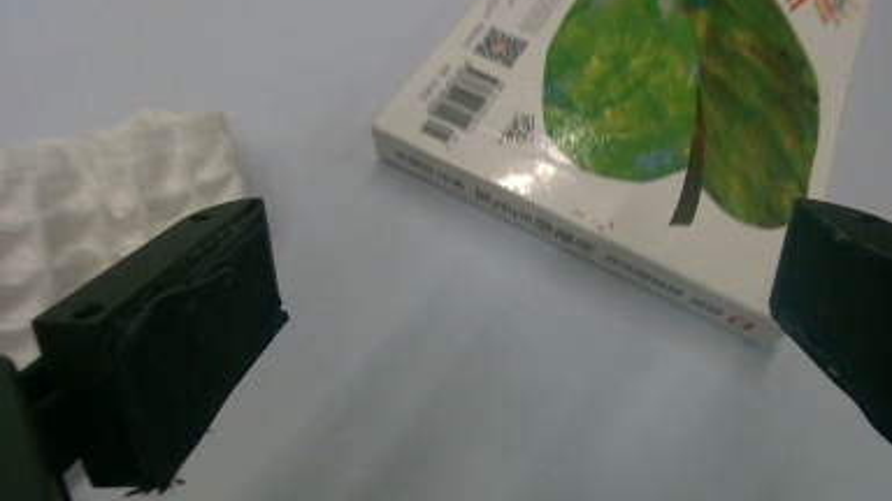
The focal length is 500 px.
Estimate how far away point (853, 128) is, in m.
0.18
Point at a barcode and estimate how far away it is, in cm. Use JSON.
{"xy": [456, 110], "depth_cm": 15.4}
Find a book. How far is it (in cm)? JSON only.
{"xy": [621, 105], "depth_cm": 15.9}
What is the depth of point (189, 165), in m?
0.15
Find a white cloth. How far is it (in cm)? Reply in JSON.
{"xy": [101, 186], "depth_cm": 14.0}
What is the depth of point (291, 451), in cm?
12.3
